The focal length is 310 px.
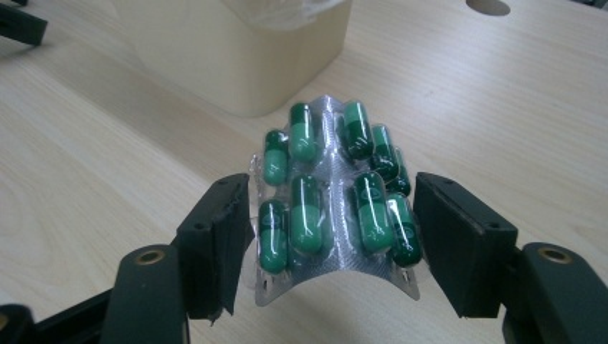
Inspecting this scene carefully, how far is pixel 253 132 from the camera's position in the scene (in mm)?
218

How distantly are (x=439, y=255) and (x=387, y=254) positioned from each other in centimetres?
1.5

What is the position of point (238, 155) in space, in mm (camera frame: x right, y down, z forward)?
(-42, -11, 205)

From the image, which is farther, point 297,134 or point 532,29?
point 532,29

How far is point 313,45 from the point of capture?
0.228 meters

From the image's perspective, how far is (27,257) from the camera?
15.8cm

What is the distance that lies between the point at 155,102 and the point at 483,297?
0.235 m

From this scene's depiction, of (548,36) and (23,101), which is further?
(548,36)

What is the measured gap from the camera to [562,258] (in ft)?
0.209

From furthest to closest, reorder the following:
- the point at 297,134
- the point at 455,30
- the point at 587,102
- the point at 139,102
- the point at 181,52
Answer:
the point at 455,30
the point at 587,102
the point at 139,102
the point at 181,52
the point at 297,134

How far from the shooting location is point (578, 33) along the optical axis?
32.8 centimetres

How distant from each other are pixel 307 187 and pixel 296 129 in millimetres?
21

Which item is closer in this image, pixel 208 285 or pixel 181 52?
pixel 208 285

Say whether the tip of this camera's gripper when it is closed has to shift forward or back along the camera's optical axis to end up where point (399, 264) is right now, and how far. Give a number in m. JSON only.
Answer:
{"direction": "back", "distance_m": 0.031}

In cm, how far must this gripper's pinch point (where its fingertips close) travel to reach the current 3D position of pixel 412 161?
11.7

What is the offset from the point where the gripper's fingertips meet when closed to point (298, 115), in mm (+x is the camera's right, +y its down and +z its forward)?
(-10, -25, -10)

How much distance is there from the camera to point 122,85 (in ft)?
0.791

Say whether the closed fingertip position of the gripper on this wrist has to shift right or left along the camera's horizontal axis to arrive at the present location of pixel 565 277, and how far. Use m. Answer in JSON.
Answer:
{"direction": "right", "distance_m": 0.040}

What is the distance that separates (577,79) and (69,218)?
405 millimetres

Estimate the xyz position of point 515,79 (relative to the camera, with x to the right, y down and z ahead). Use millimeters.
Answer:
(187, -81, 272)

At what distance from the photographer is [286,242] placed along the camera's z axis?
0.083m

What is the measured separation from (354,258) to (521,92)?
0.267 m

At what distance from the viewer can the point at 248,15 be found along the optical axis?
16.2cm

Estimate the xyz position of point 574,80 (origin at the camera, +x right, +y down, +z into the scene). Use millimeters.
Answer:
(241, -81, 276)

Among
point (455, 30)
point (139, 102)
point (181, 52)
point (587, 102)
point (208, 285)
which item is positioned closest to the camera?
point (208, 285)

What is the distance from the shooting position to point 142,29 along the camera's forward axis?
21.7 cm
